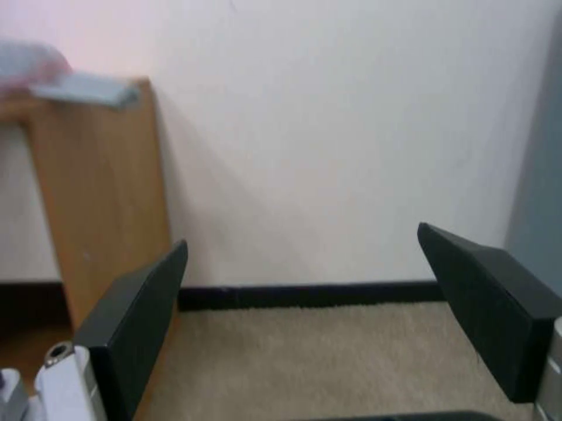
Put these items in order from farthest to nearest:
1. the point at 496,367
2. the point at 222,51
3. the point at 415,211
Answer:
the point at 415,211 > the point at 222,51 > the point at 496,367

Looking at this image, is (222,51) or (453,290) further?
(222,51)

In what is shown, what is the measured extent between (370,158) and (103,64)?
0.59 meters

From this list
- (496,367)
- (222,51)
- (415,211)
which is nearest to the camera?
(496,367)

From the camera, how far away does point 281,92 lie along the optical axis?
0.60 m

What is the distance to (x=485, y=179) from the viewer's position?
0.67 metres

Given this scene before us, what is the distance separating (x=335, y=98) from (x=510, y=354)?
0.58m

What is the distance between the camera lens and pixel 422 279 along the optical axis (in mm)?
746

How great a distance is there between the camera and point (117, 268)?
1.510 ft

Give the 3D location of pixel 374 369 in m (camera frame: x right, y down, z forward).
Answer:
(0.202, 0.258, 0.617)

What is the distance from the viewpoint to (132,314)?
0.08 meters

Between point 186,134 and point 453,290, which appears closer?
point 453,290

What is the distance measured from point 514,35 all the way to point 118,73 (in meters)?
0.82

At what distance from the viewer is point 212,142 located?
0.63m

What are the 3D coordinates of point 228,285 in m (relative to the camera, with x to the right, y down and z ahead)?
(-0.137, 0.142, 0.741)

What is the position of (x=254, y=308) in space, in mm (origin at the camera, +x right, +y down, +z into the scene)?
(-70, 191, 753)

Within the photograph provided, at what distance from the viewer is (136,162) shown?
52.8cm

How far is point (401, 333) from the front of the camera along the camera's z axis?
0.69 meters

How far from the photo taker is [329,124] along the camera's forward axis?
2.051ft

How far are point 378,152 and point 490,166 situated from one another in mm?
270

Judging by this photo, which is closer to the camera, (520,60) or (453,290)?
(453,290)

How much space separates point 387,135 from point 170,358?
613mm

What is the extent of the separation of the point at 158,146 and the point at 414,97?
562 mm
